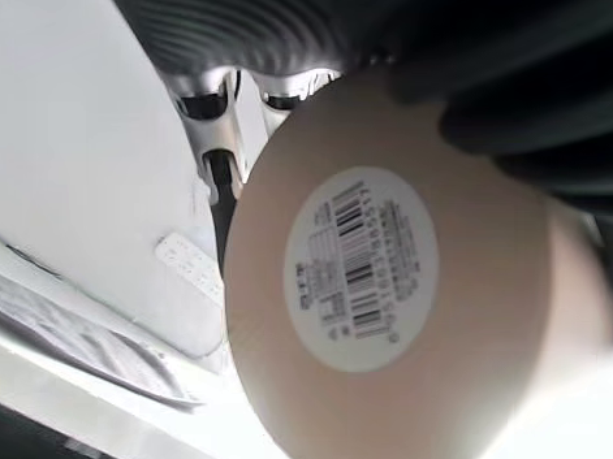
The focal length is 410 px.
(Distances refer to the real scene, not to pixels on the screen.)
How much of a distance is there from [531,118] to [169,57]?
0.08m

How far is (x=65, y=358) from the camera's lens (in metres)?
0.40

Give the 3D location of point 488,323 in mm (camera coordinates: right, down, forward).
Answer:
(30, 15, 62)

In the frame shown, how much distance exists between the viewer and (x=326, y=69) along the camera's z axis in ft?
0.31

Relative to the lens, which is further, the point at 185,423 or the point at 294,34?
the point at 185,423

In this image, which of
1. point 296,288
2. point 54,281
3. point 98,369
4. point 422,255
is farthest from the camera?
point 54,281

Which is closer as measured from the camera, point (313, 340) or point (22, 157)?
point (313, 340)

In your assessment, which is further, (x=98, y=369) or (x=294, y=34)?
(x=98, y=369)

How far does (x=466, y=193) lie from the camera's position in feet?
0.22

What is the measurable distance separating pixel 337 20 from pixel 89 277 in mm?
932

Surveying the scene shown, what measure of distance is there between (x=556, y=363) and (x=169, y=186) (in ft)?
3.15

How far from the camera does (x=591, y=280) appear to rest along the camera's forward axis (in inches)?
2.43

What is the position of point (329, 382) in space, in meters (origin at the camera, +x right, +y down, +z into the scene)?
(0.005, 0.033, 0.083)

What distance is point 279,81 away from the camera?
112 millimetres

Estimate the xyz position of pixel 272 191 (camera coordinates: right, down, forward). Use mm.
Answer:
(-8, -9, 102)

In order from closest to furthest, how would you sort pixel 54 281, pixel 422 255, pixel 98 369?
1. pixel 422 255
2. pixel 98 369
3. pixel 54 281

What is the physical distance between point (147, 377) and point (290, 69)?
0.50 meters

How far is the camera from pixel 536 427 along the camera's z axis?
6.1cm

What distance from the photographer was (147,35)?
0.09m

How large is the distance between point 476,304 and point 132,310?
0.94 m

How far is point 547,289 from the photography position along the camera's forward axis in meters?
0.06

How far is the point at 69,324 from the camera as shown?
52.3cm
